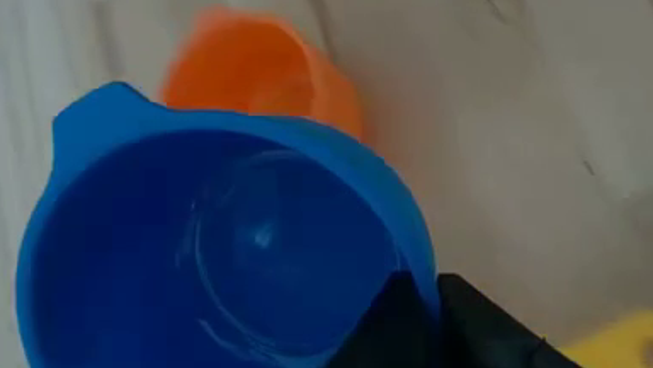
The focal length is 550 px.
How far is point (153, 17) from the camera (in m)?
0.310
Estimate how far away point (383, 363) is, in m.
0.069
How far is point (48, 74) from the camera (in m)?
0.341
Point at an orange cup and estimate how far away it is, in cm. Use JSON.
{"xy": [245, 69], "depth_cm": 25.3}
